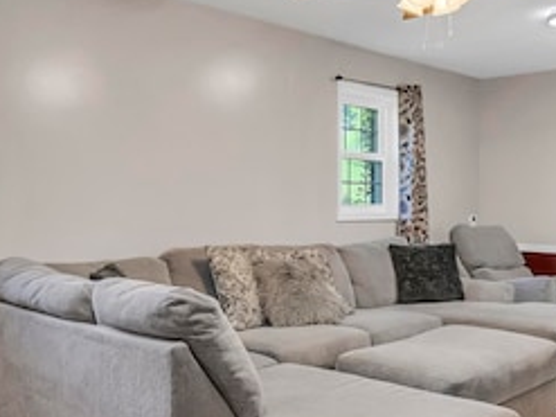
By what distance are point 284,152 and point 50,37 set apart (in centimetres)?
184

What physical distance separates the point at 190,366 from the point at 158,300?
0.23 meters

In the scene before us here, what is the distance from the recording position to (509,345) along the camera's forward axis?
3509mm

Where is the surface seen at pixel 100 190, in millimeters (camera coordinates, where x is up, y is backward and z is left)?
(99, -3738, 965)

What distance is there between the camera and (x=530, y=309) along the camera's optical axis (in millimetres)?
4418

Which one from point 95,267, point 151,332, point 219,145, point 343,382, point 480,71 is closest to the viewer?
point 151,332

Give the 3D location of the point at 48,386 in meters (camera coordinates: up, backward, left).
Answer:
(-0.68, -2.65, 0.88)

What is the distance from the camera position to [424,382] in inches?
120

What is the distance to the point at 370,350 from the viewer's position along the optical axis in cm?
342

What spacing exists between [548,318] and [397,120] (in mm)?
2207

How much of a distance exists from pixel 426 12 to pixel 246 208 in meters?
1.99

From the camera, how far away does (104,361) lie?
7.67 feet

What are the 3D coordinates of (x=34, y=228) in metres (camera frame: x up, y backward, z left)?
(-0.10, -3.48, 1.23)

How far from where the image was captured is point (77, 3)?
143 inches

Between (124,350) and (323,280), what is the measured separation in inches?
79.0

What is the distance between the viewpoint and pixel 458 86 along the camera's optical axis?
6.46 meters

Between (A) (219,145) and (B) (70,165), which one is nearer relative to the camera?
(B) (70,165)

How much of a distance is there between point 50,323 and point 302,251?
1902 mm

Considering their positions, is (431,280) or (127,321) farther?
(431,280)

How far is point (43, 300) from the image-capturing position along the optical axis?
9.01ft

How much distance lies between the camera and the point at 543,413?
3.49 meters

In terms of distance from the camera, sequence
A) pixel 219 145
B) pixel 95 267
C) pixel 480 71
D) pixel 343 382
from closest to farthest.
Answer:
1. pixel 343 382
2. pixel 95 267
3. pixel 219 145
4. pixel 480 71

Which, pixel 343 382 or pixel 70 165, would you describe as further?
pixel 70 165
